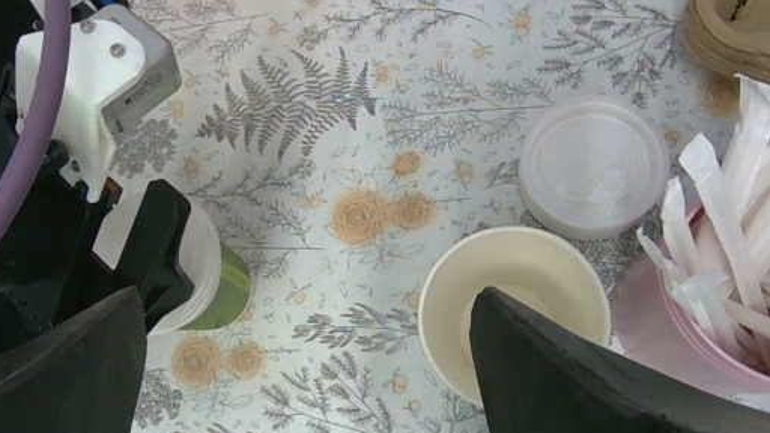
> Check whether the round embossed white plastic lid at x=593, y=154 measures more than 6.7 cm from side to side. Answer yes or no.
yes
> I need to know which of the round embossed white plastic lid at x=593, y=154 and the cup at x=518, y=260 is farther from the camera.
the round embossed white plastic lid
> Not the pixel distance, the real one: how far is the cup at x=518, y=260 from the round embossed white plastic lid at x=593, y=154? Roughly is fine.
16 cm
